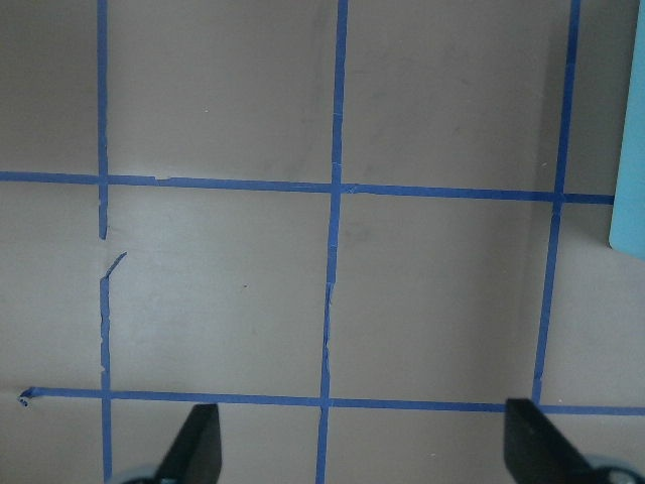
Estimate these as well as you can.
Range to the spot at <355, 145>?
0.492 m
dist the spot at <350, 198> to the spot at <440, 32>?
0.192 m
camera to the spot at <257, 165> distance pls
0.494 m
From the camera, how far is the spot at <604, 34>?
0.478 m
